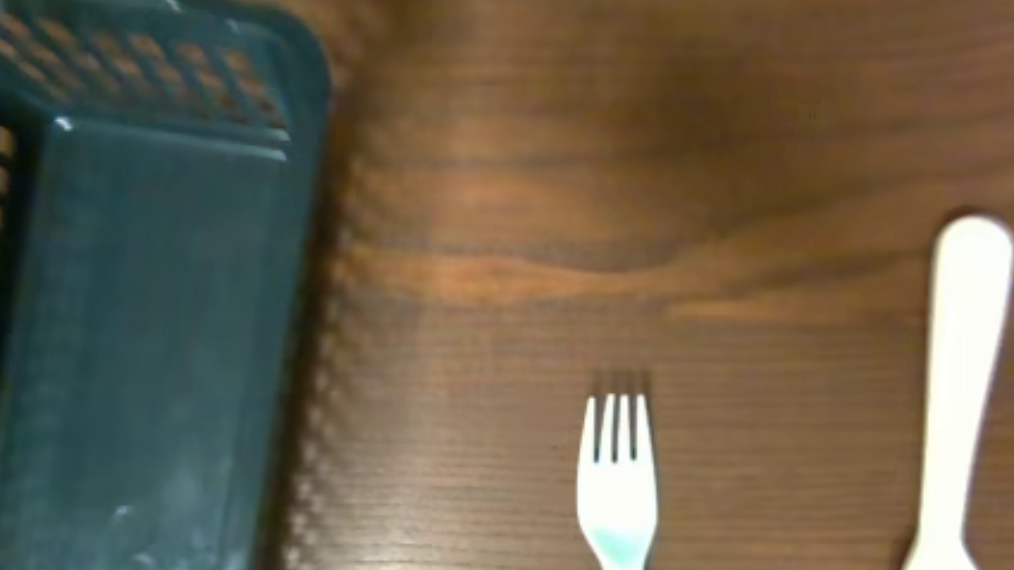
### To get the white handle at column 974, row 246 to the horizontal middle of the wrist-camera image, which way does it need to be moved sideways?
left

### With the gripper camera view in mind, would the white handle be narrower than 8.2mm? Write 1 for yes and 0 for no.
0

